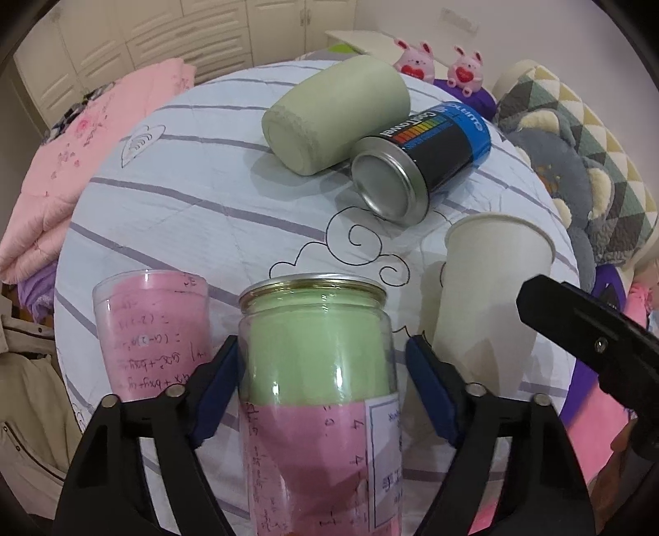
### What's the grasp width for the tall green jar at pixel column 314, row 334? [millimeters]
Just about 63 mm.

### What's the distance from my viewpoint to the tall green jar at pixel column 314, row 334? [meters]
The camera is 0.086 m from the tall green jar at pixel column 314, row 334.

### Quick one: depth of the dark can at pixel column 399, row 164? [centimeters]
12.3 cm, roughly.

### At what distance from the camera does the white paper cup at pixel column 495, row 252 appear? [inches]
3.7 in from the camera.

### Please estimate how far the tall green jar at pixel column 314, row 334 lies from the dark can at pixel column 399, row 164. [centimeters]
Straight line: 9.8 cm.

